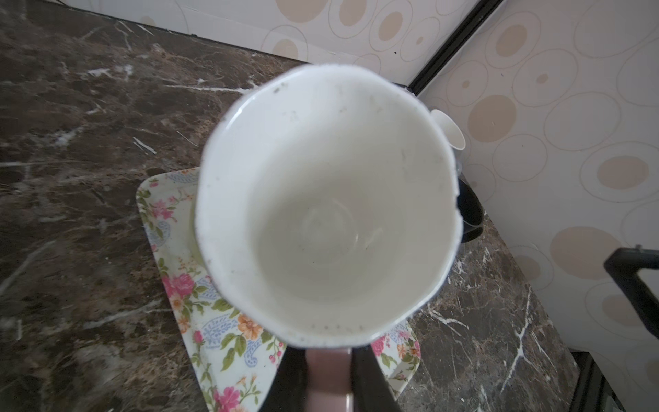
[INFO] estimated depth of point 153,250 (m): 0.20
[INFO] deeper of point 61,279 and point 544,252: point 544,252
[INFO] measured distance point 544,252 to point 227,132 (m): 0.71
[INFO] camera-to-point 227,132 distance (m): 0.07
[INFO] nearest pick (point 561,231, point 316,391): point 316,391
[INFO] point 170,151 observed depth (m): 0.26
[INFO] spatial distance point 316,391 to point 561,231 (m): 0.67
